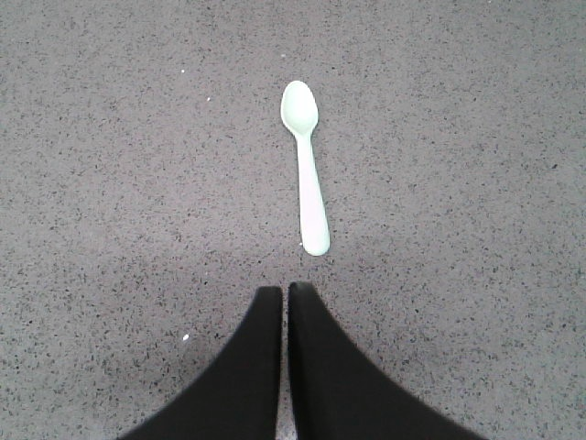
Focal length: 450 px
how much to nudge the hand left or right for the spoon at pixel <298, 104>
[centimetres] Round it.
Right: 2 centimetres
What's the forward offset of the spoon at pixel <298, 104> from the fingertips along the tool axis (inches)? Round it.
12 inches
